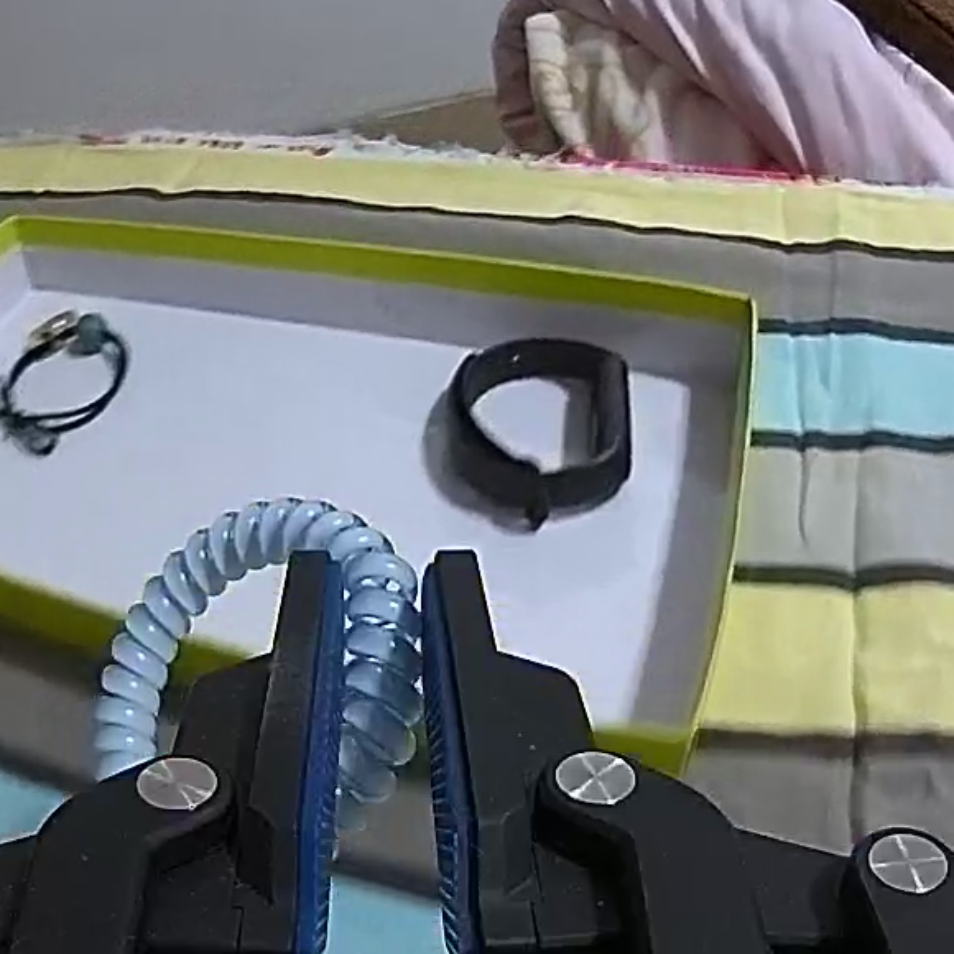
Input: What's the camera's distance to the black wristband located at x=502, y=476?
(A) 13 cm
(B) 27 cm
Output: B
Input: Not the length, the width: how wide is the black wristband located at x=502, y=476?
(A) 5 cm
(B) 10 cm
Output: A
